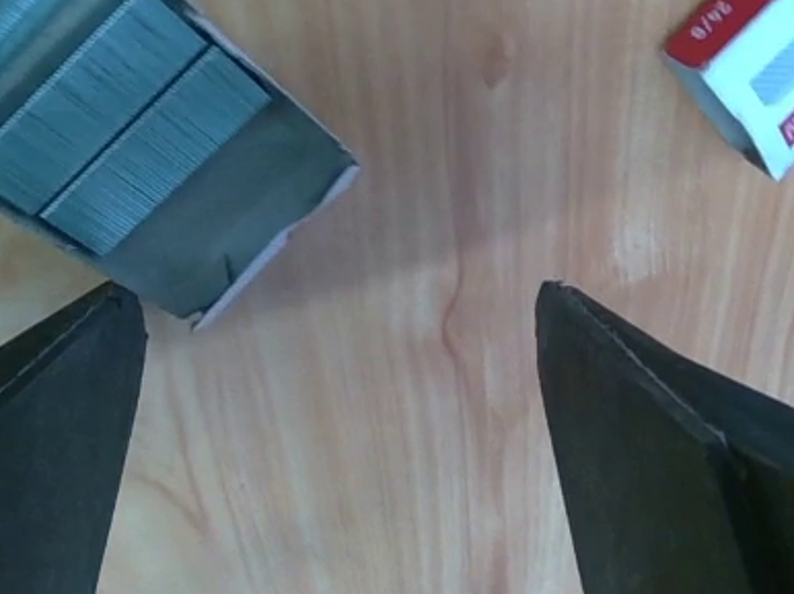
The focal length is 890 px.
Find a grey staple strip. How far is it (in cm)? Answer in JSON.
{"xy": [214, 97], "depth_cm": 12.8}
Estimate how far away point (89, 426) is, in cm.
11.5
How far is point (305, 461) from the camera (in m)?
0.192
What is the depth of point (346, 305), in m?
0.171
